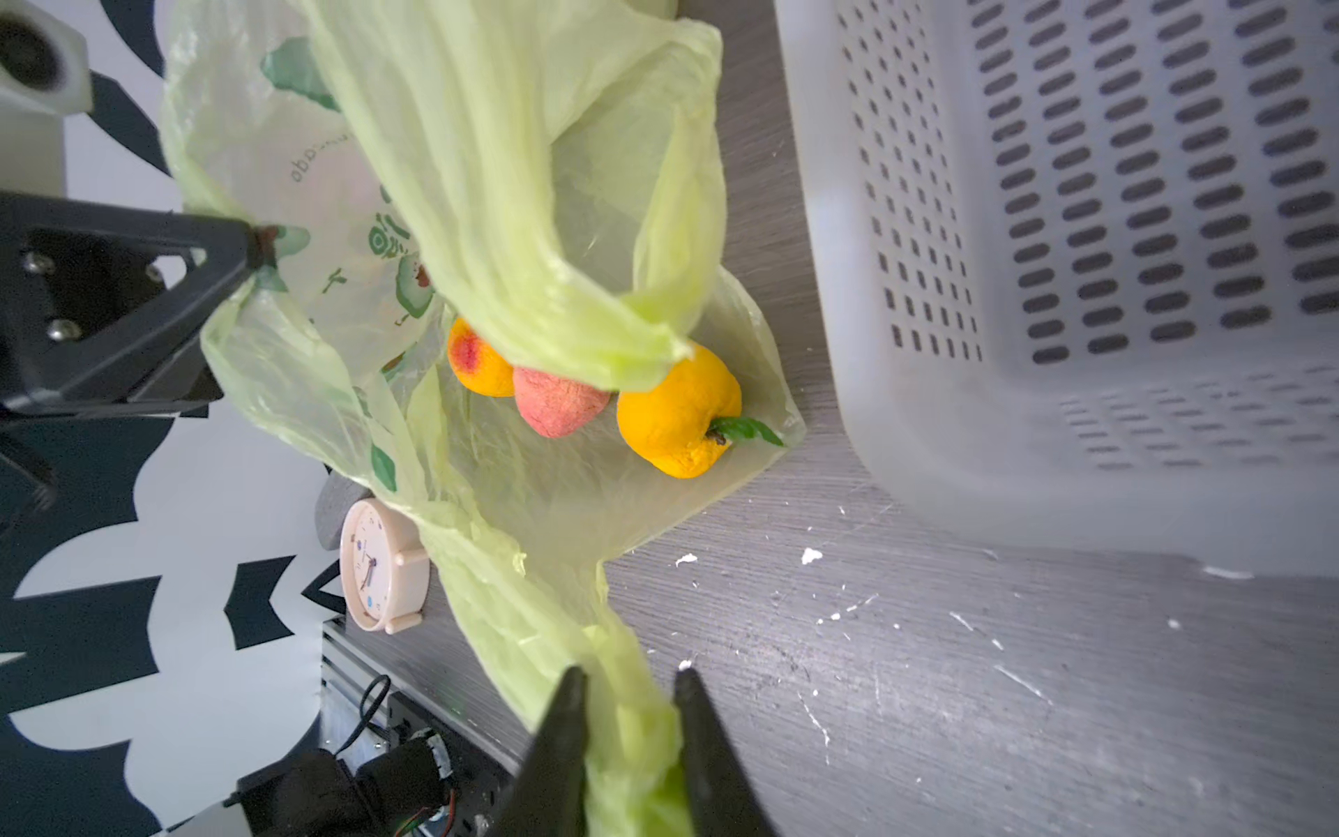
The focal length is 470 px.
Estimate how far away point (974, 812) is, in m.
0.192
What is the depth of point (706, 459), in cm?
22.3
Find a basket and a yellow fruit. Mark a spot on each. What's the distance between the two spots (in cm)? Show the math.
Basket: pixel (1071, 178), depth ≈ 17.4 cm
Yellow fruit: pixel (667, 416), depth ≈ 19.8 cm
Difference in the image plane ≈ 17.0 cm
Depth difference = 19.8 - 17.4 = 2.4 cm
Distance = √(difference in the image plane² + depth difference²) = √(17.0² + 2.4²) = 17.2 cm
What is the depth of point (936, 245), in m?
0.169
